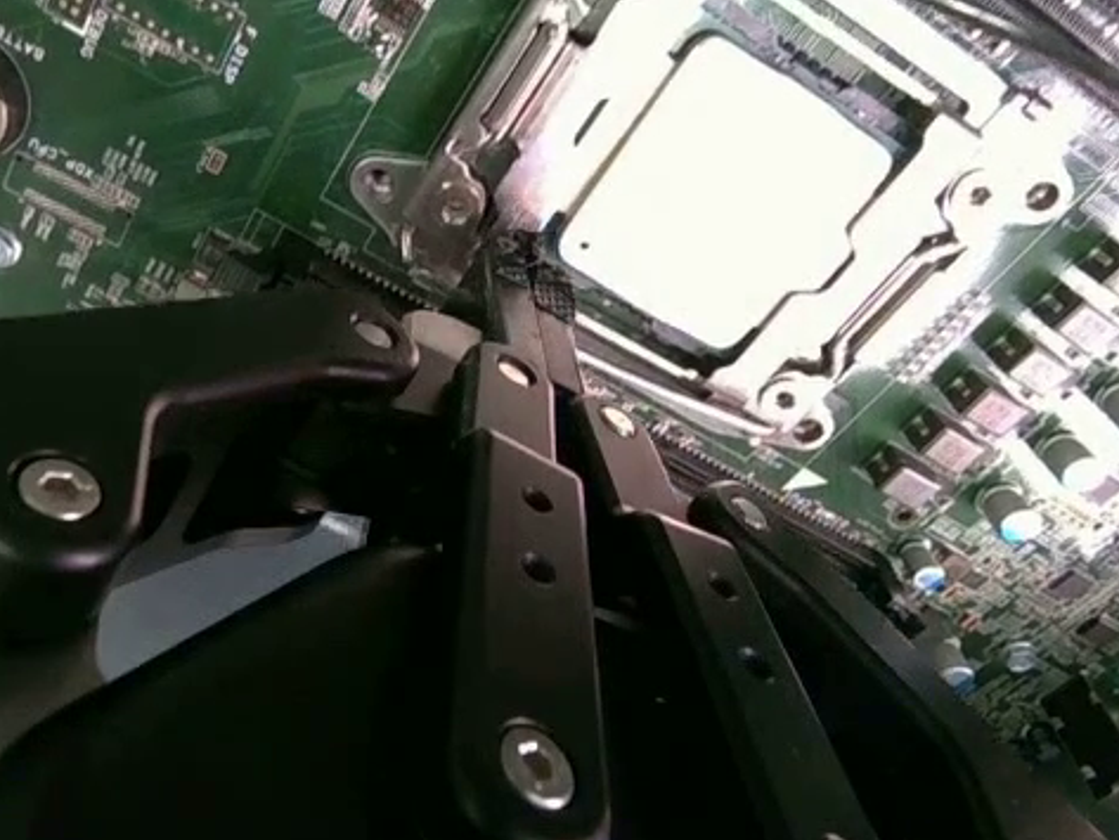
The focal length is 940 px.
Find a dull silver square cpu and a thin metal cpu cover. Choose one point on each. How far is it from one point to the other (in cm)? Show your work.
Dull silver square cpu: pixel (744, 199), depth ≈ 14.8 cm
Thin metal cpu cover: pixel (975, 188), depth ≈ 14.8 cm
Difference in the image plane ≈ 3.8 cm
Depth difference = 14.8 - 14.8 = 0.0 cm
Distance = sqrt(difference in the image plane^2 + depth difference^2) = sqrt(3.8^2 + 0.0^2) = 3.8 cm
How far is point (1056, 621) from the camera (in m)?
0.203
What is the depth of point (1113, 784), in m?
0.195
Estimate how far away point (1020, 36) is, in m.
0.140
